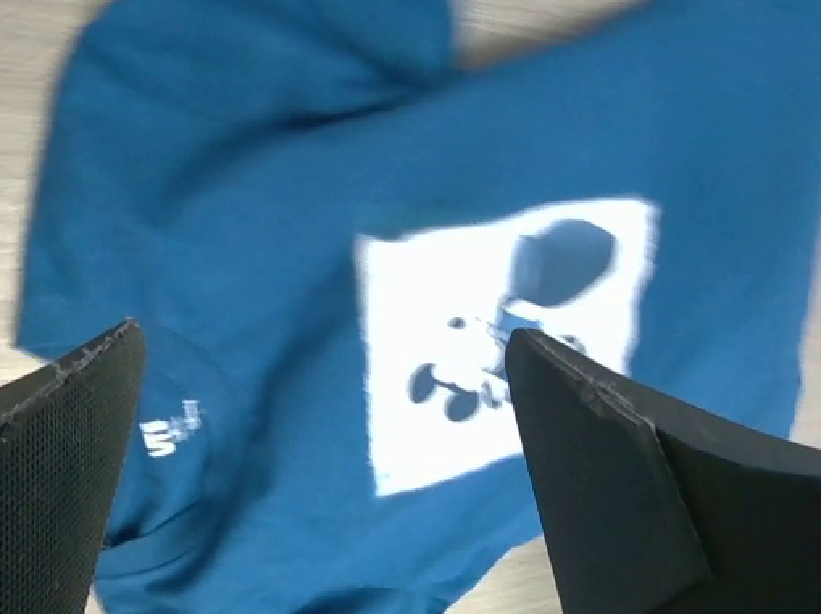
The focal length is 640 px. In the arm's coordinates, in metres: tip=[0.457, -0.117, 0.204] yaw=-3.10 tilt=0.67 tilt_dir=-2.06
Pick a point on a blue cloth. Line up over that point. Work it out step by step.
Blue cloth: at (328, 213)
Spot straight below the gripper: (194, 187)
Gap right in the picture ≈ 0.069 m
Gap up in the picture ≈ -0.020 m
Picture right, in the arm's axes = (cos(yaw), sin(yaw)) = (cos(-3.10), sin(-3.10)) = (-0.999, -0.042)
Picture up, in the arm's axes = (-sin(yaw), cos(yaw)) = (0.042, -0.999)
Move = gap right × picture right + gap up × picture up = 0.069 × (-0.999, -0.042) + (-0.020) × (0.042, -0.999) = (-0.070, 0.017) m
Goal = tip + move = (0.457, -0.117) + (-0.070, 0.017) = (0.387, -0.100) m
Length of the move = √((-0.070)² + 0.017²) = 0.072 m
Lined up before the move (within 0.02 m)? 0.072 ≥ 0.02, so no
